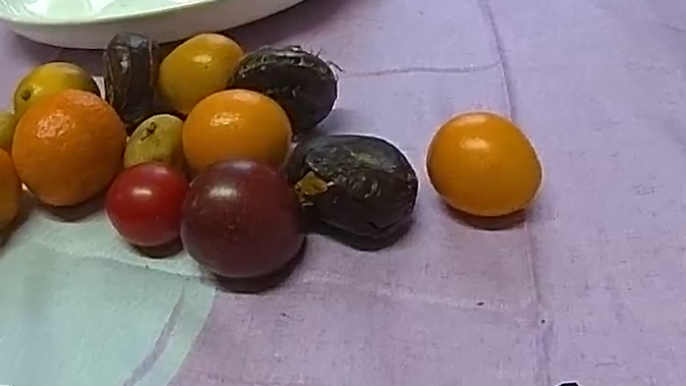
Judging by the image, how wide do you think the dark fruit near 242,213 is? Use m. Return JSON. -> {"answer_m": 0.037}
From the camera, how far is the orange fruit near 67,140? Use m. Return JSON. -> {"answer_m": 0.220}
What's the distance from my viewpoint to the dark fruit near 242,213? Use m. Return JSON. -> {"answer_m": 0.185}
